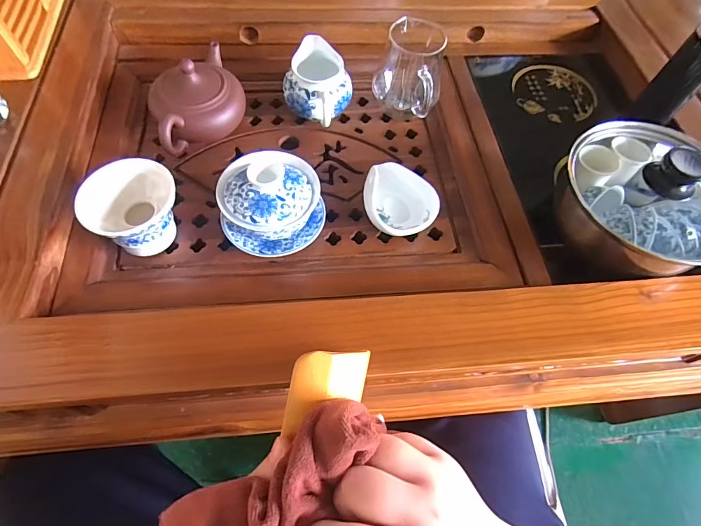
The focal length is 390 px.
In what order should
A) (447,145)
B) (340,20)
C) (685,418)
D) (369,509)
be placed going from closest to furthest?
(369,509) < (447,145) < (340,20) < (685,418)

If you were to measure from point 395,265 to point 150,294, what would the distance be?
23.7cm

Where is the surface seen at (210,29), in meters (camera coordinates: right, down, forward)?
(-0.189, -0.314, 0.533)

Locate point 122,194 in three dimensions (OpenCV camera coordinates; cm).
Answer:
(-21.1, -6.4, 36.0)

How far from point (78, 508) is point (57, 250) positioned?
0.291m

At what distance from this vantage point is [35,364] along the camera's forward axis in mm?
320

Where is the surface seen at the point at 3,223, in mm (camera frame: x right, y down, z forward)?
(-311, -35, 344)

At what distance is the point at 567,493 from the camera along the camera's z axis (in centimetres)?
101.2

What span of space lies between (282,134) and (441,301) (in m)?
0.288

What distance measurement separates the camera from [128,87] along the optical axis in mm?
496

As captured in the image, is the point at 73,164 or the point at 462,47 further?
the point at 462,47

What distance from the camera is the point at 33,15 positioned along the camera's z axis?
458 millimetres

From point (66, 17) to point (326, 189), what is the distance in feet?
1.344

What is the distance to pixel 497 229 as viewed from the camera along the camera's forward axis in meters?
0.423

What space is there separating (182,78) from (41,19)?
216 mm

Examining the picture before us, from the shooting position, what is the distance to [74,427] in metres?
0.397

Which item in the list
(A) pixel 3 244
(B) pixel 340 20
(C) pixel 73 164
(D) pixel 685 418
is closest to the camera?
(A) pixel 3 244

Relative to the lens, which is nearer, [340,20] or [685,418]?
[340,20]

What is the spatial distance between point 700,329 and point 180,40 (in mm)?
661

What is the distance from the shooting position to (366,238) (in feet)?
1.359

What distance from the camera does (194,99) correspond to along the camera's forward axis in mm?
426

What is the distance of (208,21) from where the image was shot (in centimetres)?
53.3

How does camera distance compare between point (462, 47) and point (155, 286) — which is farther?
point (462, 47)
